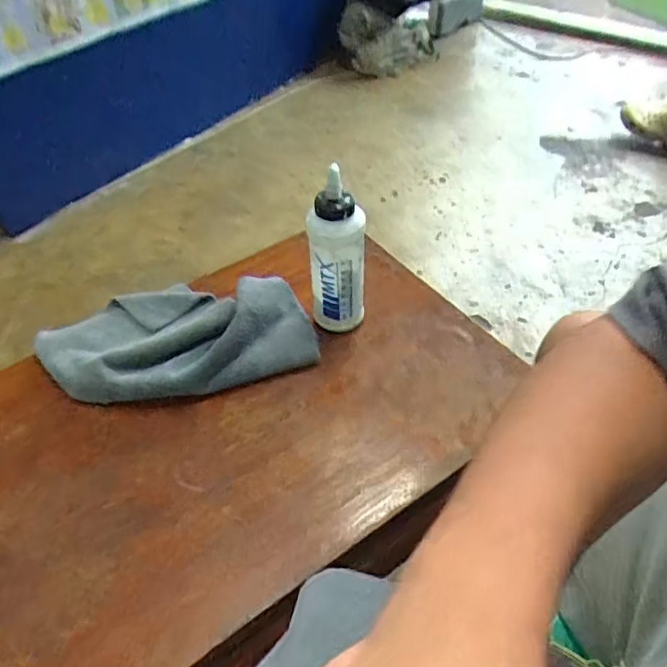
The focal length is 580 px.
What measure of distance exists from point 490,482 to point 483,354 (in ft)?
1.292

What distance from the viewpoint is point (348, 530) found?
0.514m

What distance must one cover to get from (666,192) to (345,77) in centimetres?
116.2

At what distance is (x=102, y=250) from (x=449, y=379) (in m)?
1.170

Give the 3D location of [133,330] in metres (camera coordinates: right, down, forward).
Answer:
(-0.232, -0.004, 0.666)

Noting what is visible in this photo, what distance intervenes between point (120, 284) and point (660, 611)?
1.334 meters

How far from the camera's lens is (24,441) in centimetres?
58.1

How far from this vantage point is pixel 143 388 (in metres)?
0.600

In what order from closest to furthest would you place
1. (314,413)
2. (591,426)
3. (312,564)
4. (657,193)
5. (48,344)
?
1. (591,426)
2. (312,564)
3. (314,413)
4. (48,344)
5. (657,193)

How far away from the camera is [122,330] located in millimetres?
666

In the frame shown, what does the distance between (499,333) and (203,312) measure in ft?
2.776

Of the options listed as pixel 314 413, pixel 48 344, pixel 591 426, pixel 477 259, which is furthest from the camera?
pixel 477 259

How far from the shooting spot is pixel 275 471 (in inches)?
21.71

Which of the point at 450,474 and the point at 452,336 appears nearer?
the point at 450,474

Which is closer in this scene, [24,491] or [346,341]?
[24,491]

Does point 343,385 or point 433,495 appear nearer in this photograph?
point 433,495

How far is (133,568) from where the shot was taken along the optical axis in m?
0.499

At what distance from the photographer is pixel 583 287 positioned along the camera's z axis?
55.57 inches

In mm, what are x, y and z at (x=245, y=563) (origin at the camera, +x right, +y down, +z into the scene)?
(-76, 199, 497)

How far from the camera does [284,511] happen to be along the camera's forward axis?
52.3cm

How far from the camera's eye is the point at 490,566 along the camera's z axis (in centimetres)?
22.4

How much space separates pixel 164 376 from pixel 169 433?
0.060 meters

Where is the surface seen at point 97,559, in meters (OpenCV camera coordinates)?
(-0.208, 0.198, 0.505)
